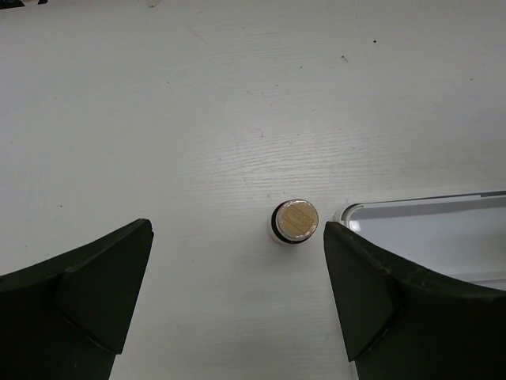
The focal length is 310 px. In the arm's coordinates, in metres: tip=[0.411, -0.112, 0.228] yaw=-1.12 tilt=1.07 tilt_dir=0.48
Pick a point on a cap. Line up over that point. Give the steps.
Cap: at (296, 221)
Spot straight below the gripper: (252, 240)
Offset right in the picture: about 0.034 m
Offset up in the picture: about 0.009 m
Picture right, in the arm's axes = (cos(yaw), sin(yaw)) = (cos(-1.12), sin(-1.12)) = (0.436, -0.900)
Picture up, in the arm's axes = (-sin(yaw), cos(yaw)) = (0.900, 0.436)
Move = offset right * picture right + offset up * picture up = 0.034 * (0.436, -0.900) + 0.009 * (0.900, 0.436) = (0.023, -0.027) m
Target = tip + move = (0.411, -0.112) + (0.023, -0.027) = (0.434, -0.139) m
Length of the move = sqrt(0.023^2 + (-0.027)^2) = 0.035 m
Already lined up (within 0.02 m)? 0.035 >= 0.02, so no
